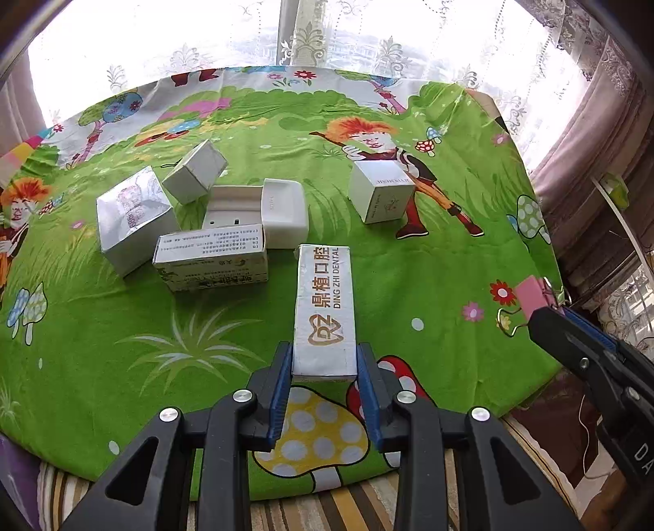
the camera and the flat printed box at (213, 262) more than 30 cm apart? No
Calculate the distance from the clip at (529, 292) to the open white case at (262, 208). Approximately 17.8 cm
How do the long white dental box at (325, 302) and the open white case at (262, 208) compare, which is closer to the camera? The long white dental box
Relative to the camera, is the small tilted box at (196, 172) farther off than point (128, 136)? No
